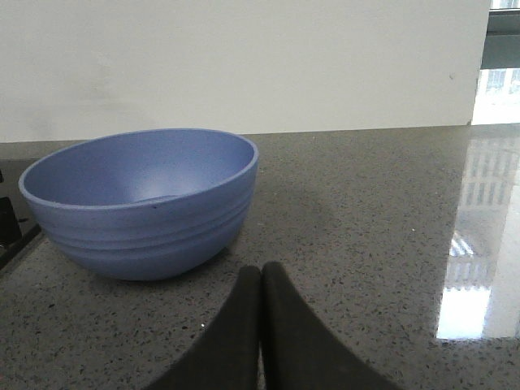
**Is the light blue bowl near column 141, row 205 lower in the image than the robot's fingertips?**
No

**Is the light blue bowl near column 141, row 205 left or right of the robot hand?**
Left

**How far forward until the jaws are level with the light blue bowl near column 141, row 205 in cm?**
8.5 cm

